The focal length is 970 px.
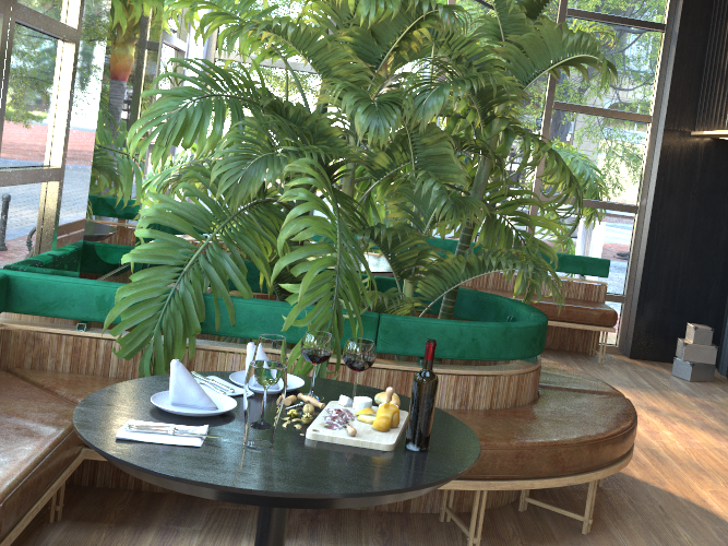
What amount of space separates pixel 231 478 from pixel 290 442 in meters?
0.32

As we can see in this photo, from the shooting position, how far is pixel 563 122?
834 centimetres

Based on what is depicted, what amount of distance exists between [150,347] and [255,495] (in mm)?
1825

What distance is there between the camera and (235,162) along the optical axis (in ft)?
13.4

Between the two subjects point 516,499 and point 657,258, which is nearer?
point 516,499

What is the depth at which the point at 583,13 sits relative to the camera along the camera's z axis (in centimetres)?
817

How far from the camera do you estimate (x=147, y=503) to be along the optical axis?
4082 mm

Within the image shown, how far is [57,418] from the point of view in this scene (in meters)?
3.51

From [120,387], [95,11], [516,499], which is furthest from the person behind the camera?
[516,499]

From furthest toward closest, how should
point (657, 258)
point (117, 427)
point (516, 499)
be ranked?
point (657, 258)
point (516, 499)
point (117, 427)

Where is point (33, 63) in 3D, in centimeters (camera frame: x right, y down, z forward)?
(-133, -85, 409)

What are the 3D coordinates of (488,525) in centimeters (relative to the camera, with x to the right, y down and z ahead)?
(54, 108, 420)

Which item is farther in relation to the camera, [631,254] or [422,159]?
[631,254]

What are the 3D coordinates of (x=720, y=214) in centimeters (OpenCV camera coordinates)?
(314, -51, 824)

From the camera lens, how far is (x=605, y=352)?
801 cm

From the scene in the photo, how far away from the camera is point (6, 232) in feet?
13.7

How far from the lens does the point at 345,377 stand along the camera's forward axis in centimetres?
416

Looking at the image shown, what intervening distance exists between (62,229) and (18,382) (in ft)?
2.17

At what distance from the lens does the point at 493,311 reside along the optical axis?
16.8ft

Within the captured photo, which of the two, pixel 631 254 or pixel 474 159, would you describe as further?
pixel 631 254

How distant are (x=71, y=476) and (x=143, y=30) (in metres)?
2.04

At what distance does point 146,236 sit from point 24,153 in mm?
632

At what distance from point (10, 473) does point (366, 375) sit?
1574mm
